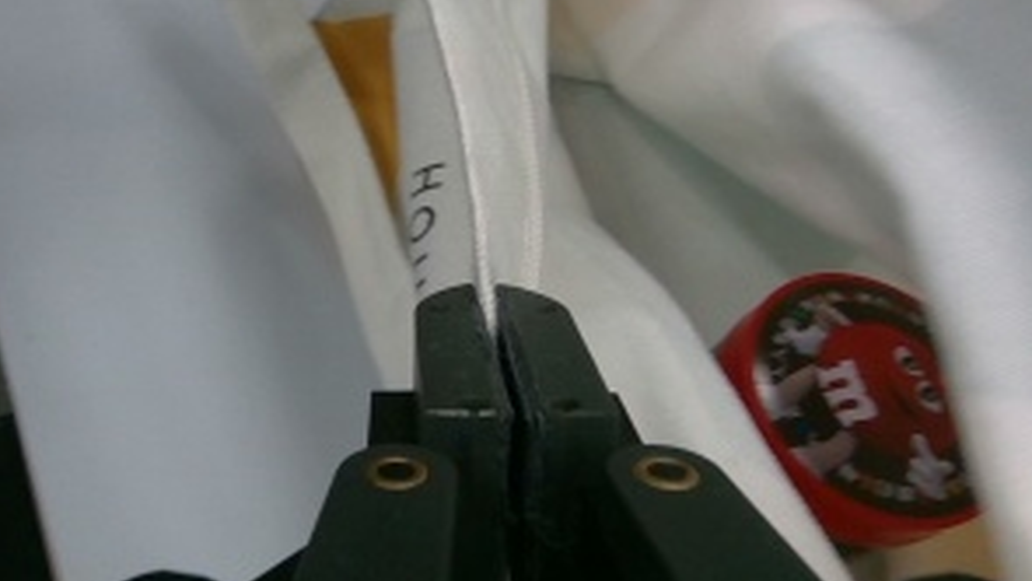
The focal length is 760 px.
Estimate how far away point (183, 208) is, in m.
0.268
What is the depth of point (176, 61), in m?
0.301
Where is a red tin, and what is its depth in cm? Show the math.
Pixel: (855, 407)
Edges: (801, 277), (891, 546)
Size in pixels = √((891 - 801)² + (546 - 277)²) = 284 px
Actual size ≈ 6.4 cm
Distance = focal length · actual size / size in pixels = 760 · 6.4 / 284 = 17.1 cm
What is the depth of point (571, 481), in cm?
8.0
